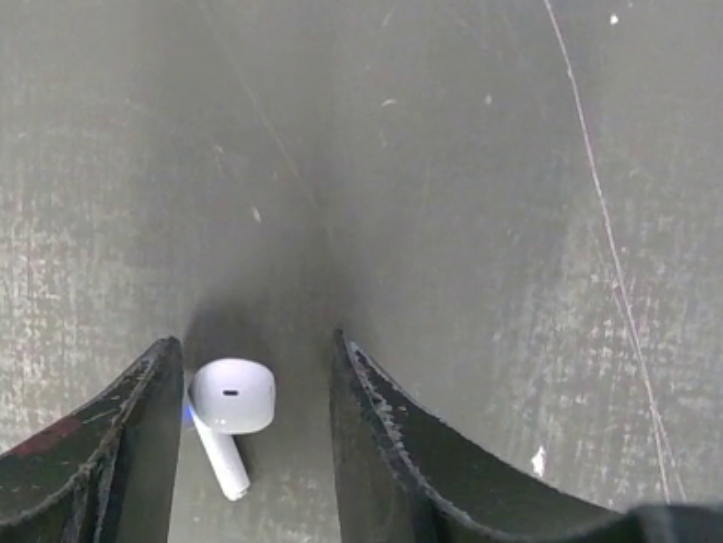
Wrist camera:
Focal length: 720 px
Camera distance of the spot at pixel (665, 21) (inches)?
I'd estimate 5.6 in.
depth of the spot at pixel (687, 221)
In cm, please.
The spot at pixel (687, 221) sits about 14.8 cm away.
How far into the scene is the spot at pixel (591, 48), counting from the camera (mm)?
142 mm, roughly.
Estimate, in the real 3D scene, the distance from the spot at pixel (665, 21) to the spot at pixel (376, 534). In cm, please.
Best guess: 11.1 cm.
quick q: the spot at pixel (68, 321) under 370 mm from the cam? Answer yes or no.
Yes.
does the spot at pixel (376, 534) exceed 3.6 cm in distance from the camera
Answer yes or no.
Yes.
